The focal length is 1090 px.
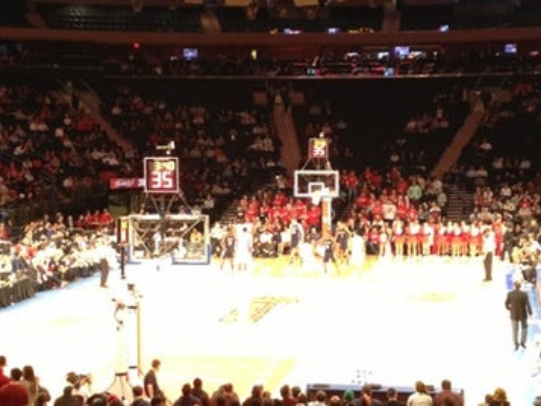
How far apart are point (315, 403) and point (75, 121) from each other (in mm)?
32417

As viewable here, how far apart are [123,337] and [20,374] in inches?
127

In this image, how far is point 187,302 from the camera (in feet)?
84.7

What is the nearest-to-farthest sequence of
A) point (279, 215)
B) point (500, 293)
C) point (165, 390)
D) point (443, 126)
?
point (165, 390) → point (500, 293) → point (279, 215) → point (443, 126)

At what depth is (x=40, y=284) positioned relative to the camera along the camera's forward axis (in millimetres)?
27920

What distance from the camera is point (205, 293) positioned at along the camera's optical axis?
27233 millimetres

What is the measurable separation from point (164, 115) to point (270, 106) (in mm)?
4797

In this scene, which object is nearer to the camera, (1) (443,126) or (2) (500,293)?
(2) (500,293)

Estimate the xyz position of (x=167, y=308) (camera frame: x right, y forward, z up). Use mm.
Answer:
(-2376, 25022, -2428)

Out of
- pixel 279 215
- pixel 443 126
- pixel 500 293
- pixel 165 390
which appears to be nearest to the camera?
pixel 165 390

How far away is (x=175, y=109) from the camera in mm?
45208

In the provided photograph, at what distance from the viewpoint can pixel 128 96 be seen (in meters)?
46.0

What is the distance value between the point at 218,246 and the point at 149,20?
51.9 ft

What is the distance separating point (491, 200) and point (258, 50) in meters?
17.3

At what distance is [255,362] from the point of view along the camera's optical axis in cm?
1937

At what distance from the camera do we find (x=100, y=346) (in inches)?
821

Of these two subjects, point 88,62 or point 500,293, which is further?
point 88,62

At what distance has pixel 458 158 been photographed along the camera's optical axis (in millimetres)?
42115

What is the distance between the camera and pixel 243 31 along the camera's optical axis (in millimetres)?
46427

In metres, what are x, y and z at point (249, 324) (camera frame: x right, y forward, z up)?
(-0.45, 22.87, -2.57)

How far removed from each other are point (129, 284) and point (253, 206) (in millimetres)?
20980

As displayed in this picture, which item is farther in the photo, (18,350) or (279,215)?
(279,215)

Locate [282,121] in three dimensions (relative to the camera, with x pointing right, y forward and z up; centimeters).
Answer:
(51, 4557, 340)
